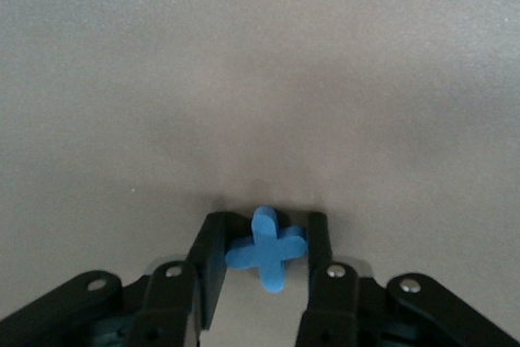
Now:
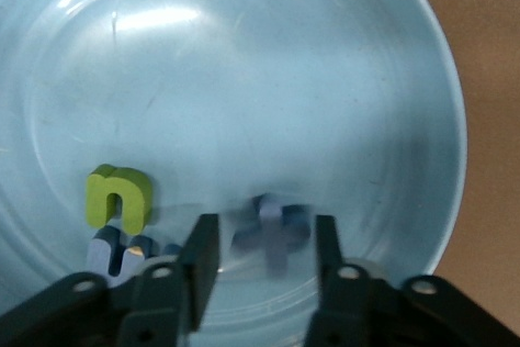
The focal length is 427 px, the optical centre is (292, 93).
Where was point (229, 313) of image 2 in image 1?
out of view
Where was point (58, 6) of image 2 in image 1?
out of view
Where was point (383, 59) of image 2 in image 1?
out of view
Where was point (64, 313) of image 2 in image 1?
on the gripper
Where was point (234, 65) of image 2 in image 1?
out of view
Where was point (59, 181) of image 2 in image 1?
out of view
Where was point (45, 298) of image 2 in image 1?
on the gripper
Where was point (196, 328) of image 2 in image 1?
on the gripper
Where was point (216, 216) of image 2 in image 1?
on the gripper
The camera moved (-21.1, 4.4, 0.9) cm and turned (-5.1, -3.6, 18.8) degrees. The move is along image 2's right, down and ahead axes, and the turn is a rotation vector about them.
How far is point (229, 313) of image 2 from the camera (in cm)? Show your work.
Same point in image 1: out of view, so can't triangulate
Depth by eye: about 17.6 cm
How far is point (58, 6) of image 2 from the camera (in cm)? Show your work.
Same point in image 1: out of view, so can't triangulate
Depth by eye: about 15.0 cm
